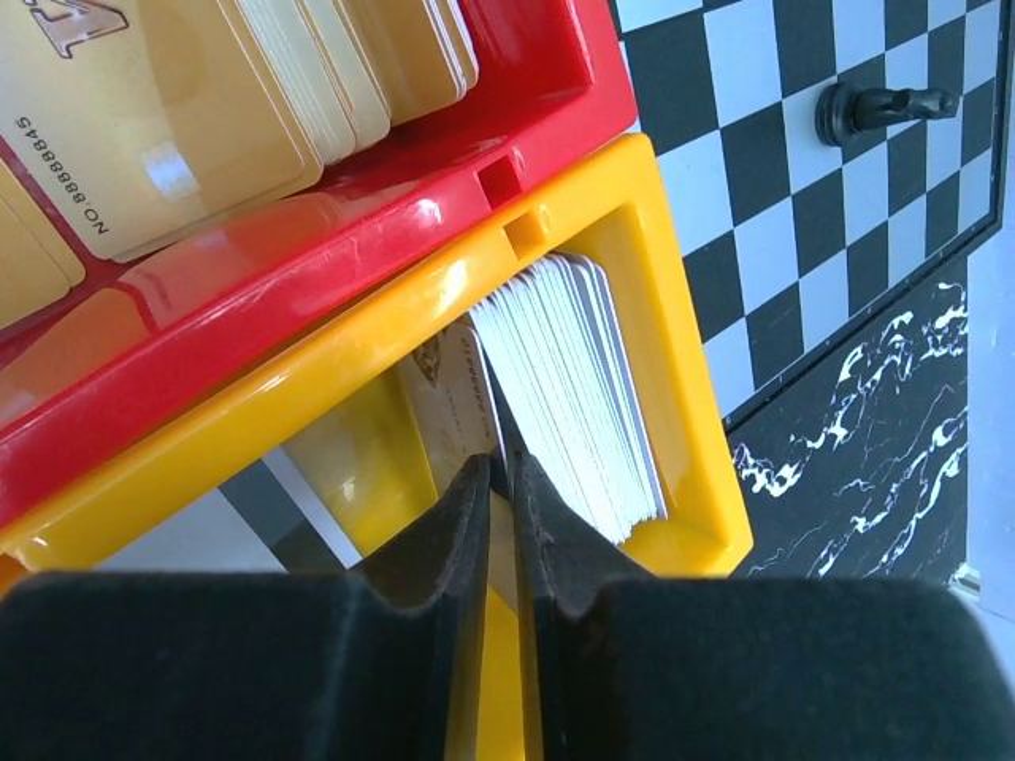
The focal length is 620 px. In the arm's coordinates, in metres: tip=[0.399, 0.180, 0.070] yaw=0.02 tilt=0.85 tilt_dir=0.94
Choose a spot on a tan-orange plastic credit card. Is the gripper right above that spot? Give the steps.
Tan-orange plastic credit card: pixel (146, 114)
Spot straight below the gripper: (500, 468)
Gap right in the picture ≈ -0.063 m
Gap up in the picture ≈ 0.077 m
Picture right, in the arm's axes = (cos(yaw), sin(yaw)) = (cos(0.02), sin(0.02)) = (1.000, 0.020)
Picture up, in the arm's axes = (-sin(yaw), cos(yaw)) = (-0.020, 1.000)
Move = gap right · picture right + gap up · picture up = -0.063 · (1.000, 0.020) + 0.077 · (-0.020, 1.000) = (-0.065, 0.076) m
Goal = tip + move = (0.399, 0.180) + (-0.065, 0.076) = (0.334, 0.256) m
Length of the move = √((-0.065)² + 0.076²) = 0.100 m
Lined up (within 0.02 m)? 0.100 ≥ 0.02, so no
